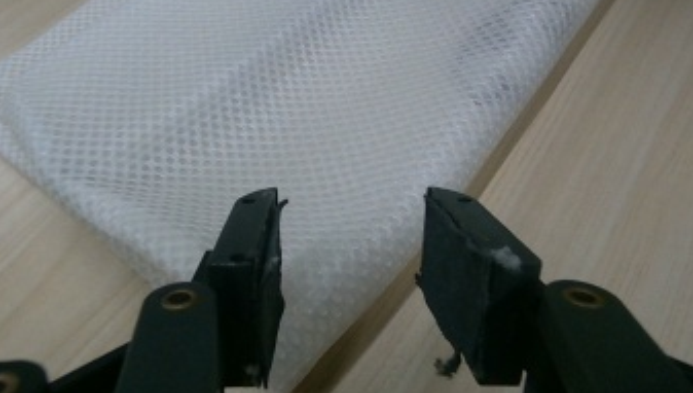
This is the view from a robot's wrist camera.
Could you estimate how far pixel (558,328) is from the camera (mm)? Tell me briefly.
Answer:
Somewhere near 60 mm.
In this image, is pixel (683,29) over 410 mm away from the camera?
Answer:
no
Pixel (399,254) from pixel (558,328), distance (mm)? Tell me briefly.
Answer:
I get 69 mm.
